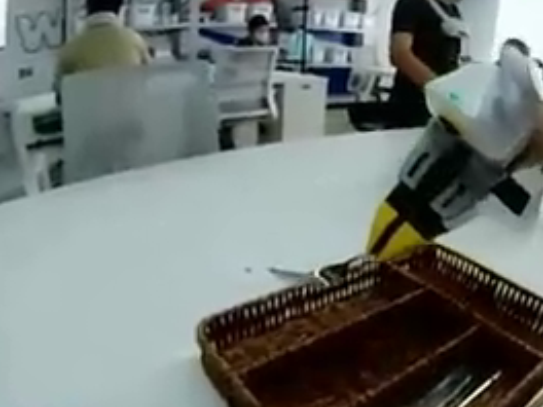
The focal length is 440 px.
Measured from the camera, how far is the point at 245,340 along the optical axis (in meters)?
0.450

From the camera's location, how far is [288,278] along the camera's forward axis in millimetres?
581

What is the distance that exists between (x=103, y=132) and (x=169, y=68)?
0.262m

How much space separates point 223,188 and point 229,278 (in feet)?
1.181

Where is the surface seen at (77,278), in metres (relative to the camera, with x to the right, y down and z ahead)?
(-0.289, 0.100, 0.586)

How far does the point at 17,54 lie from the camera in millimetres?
3878

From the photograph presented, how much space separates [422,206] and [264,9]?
505.8 cm

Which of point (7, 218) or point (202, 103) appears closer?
point (7, 218)

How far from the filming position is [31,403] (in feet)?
1.183

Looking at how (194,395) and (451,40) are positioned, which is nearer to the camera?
(194,395)

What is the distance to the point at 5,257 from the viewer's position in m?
0.646

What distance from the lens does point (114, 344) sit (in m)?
0.456

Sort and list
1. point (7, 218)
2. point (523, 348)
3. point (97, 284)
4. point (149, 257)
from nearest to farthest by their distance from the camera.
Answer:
point (523, 348) < point (97, 284) < point (149, 257) < point (7, 218)

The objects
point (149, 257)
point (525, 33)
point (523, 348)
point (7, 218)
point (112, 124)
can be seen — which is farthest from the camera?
point (525, 33)

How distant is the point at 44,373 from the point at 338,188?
2.232 feet

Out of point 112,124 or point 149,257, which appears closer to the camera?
point 149,257

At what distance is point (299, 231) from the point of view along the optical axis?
0.718m

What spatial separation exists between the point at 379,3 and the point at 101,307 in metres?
5.995

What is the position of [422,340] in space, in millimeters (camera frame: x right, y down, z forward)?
(163, 150, 437)

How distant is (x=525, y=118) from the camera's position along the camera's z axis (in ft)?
0.827

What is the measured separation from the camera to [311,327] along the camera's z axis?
46.7 cm

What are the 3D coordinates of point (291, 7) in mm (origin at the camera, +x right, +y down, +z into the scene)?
(117, -1864, 3830)

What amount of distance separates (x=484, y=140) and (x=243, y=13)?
16.500 feet
